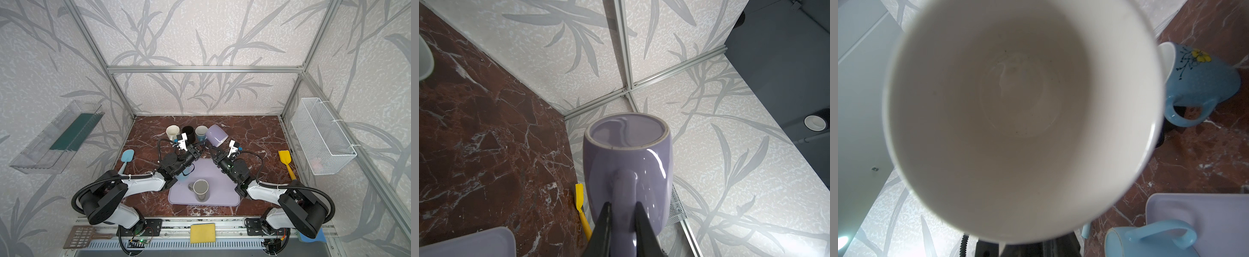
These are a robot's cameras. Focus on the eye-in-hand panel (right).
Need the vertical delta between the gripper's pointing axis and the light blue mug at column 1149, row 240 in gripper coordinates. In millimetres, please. Shift 143 millimetres down to line up.
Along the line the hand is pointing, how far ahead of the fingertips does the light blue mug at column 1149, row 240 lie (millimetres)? Still 57 millimetres.
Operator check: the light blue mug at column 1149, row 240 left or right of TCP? Right, no doubt.
